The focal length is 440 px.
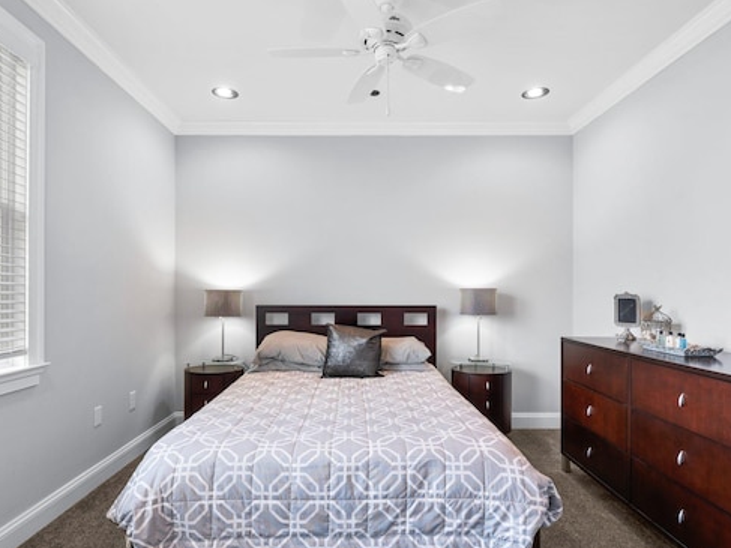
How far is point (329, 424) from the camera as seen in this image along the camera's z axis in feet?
6.65

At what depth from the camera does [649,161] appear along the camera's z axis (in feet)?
9.83

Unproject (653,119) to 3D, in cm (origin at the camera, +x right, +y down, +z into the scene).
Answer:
(187, -100, 296)

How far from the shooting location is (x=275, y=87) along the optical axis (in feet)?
10.5

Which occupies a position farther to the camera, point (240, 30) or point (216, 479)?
point (240, 30)

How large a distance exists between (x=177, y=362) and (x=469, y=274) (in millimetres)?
2730

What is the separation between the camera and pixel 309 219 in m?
3.95

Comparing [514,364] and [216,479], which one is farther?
[514,364]

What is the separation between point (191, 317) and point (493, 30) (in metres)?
3.17

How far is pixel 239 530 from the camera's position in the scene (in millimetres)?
1612

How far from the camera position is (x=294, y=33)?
2573 mm

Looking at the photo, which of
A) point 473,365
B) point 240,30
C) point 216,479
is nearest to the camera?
point 216,479

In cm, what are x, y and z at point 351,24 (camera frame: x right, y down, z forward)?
(-8, -138, 249)

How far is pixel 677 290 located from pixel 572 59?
1586mm

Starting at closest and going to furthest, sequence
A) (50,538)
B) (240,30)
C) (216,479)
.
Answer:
1. (216,479)
2. (50,538)
3. (240,30)

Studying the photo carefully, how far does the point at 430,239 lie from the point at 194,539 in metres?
2.98

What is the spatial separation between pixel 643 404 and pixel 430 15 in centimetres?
231

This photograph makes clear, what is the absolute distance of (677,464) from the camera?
1.98 meters

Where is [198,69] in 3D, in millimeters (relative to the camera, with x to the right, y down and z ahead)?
(-1122, -1364, 2956)

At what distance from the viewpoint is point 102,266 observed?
8.93 feet

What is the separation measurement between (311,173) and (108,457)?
2.69 metres

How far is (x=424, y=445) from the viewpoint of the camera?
178 centimetres

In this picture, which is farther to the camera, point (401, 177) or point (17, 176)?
point (401, 177)
